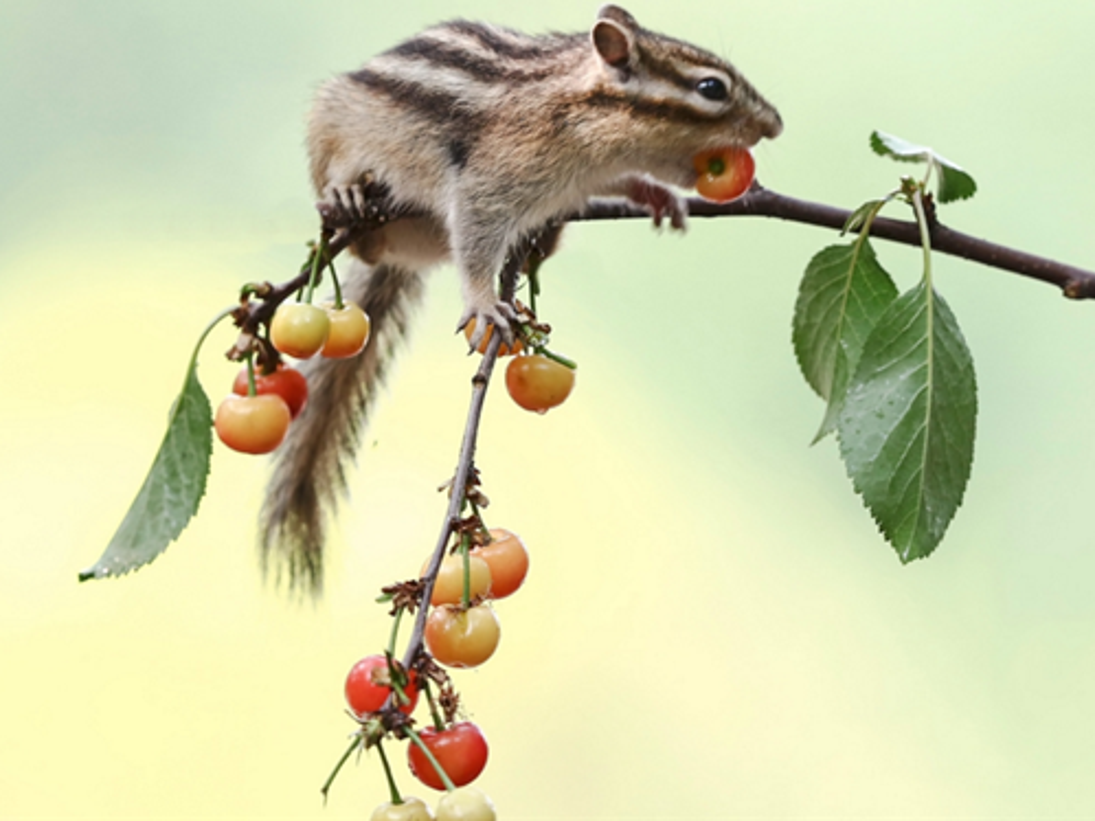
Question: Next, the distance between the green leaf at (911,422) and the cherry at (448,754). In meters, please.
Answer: 0.102 m.

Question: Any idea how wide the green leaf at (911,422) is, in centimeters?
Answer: 2.5 cm.

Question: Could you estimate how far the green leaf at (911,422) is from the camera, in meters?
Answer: 0.348 m.

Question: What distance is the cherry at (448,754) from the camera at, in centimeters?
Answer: 31.5 cm.

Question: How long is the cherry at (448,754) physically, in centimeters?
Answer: 1.4 cm.

